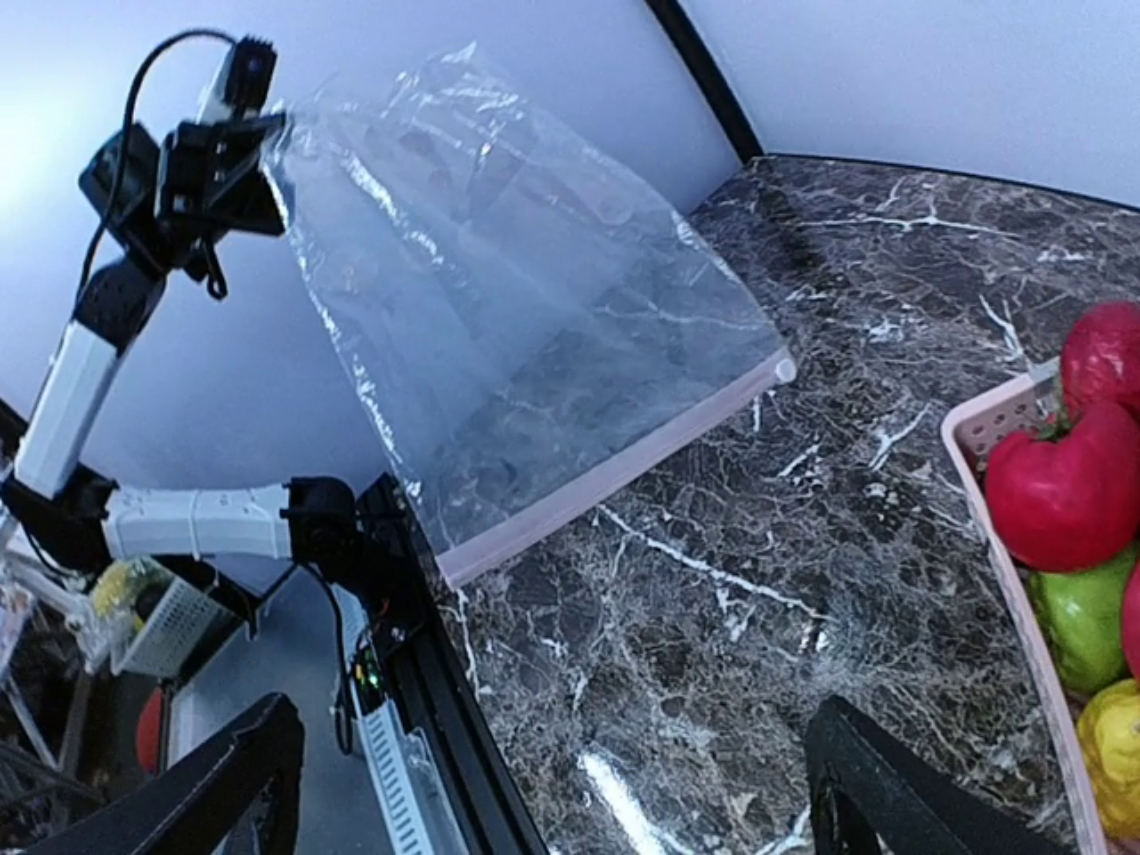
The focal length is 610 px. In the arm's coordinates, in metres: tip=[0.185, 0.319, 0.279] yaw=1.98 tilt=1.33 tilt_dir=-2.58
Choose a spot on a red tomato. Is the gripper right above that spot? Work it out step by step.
Red tomato: pixel (1062, 497)
Where the gripper would land: (830, 852)
Error right in the picture ≈ 0.147 m
Error up in the picture ≈ 0.083 m
Picture right, in the arm's axes = (cos(yaw), sin(yaw)) = (cos(1.98), sin(1.98)) = (-0.398, 0.917)
Picture up, in the arm's axes = (-sin(yaw), cos(yaw)) = (-0.917, -0.398)
Move = error right · picture right + error up · picture up = 0.147 · (-0.398, 0.917) + 0.083 · (-0.917, -0.398) = (-0.135, 0.102) m
New position = tip + move = (0.185, 0.319) + (-0.135, 0.102) = (0.050, 0.421) m
Distance to move = √((-0.135)² + 0.102²) = 0.169 m
Lined up (within 0.02 m)? 0.169 ≥ 0.02, so no
